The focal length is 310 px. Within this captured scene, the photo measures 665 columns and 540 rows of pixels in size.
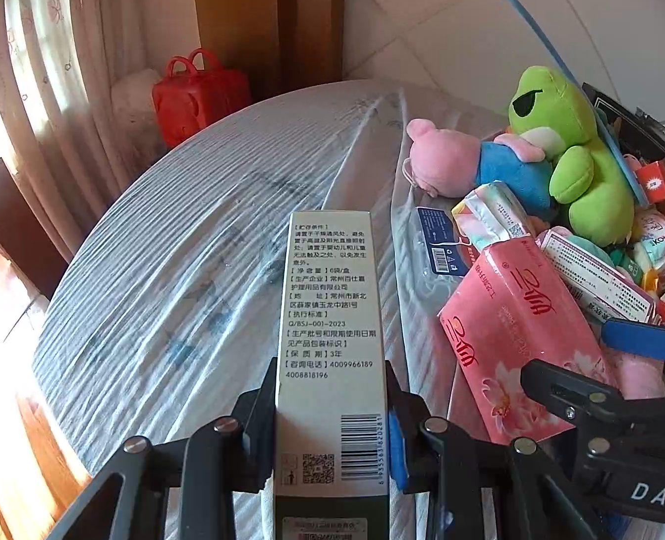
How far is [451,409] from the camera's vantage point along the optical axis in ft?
0.569

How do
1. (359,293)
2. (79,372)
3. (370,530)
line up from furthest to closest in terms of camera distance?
(79,372), (359,293), (370,530)

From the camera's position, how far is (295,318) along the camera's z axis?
0.346 ft

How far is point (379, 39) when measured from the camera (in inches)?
21.19

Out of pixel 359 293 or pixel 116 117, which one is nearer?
pixel 359 293

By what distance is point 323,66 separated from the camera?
1.936 feet

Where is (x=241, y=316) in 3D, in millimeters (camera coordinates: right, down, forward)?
(-67, 34, 217)

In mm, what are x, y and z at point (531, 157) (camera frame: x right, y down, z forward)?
(185, -108, 227)

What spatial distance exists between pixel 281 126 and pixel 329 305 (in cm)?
37.4

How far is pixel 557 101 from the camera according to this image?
0.604 ft

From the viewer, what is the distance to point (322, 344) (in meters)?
0.100

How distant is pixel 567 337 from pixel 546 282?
0.034 m

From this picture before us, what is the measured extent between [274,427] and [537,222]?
26.0cm

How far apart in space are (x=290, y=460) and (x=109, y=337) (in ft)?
0.687

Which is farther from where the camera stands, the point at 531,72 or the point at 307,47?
the point at 307,47

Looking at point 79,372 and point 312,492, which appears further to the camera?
point 79,372

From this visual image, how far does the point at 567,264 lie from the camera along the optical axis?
160 mm

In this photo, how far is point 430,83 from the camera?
1.858ft

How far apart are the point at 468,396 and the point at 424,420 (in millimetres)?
126

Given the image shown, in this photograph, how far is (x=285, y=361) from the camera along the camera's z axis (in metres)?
0.097

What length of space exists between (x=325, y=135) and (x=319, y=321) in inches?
13.62

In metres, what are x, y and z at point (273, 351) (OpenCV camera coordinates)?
(-0.041, 0.055, 0.201)

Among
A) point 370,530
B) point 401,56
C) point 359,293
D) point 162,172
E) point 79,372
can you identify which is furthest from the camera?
point 401,56
